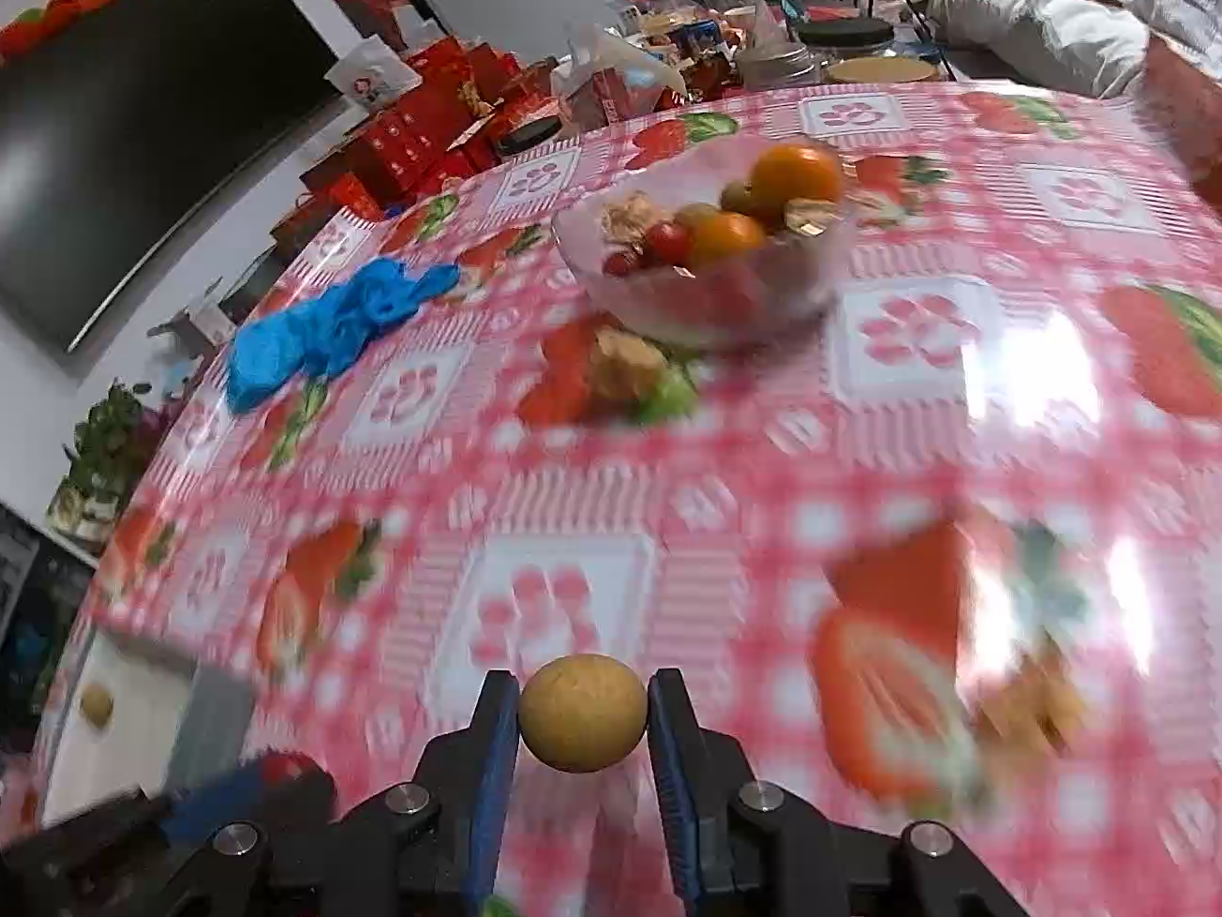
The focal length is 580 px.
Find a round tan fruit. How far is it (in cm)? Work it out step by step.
Location: (583, 713)
Edges: (583, 653), (583, 774)
Size in the image = 774 - 653 = 121 px
Real size: about 2.4 cm
Distance from the camera = focal length * real size / size in the image = 580 * 2.4 / 121 = 11.5 cm
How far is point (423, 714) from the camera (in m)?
0.187
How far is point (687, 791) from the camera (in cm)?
7.9
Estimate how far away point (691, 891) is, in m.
0.063
